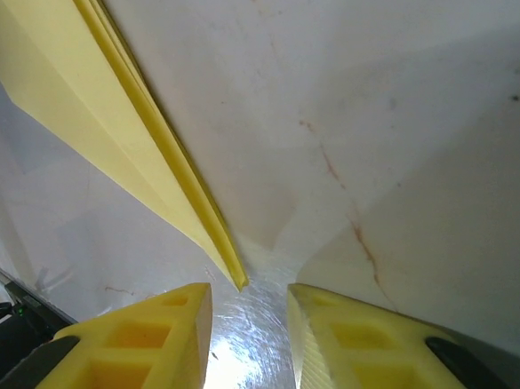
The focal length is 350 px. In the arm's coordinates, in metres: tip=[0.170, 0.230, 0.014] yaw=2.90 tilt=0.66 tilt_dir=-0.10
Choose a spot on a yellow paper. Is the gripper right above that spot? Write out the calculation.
Yellow paper: at (60, 59)
Spot straight below the gripper: (264, 287)
Error right in the picture ≈ -0.083 m
Error up in the picture ≈ 0.051 m
Picture right, in the arm's axes = (cos(yaw), sin(yaw)) = (cos(2.90), sin(2.90)) = (-0.971, 0.239)
Picture up, in the arm's axes = (-sin(yaw), cos(yaw)) = (-0.239, -0.971)
Move = error right × picture right + error up × picture up = -0.083 × (-0.971, 0.239) + 0.051 × (-0.239, -0.971) = (0.068, -0.069) m
New position = tip + move = (0.170, 0.230) + (0.068, -0.069) = (0.238, 0.161) m
Length of the move = √(0.068² + (-0.069)²) = 0.097 m
Lined up (within 0.02 m)? 0.097 ≥ 0.02, so no
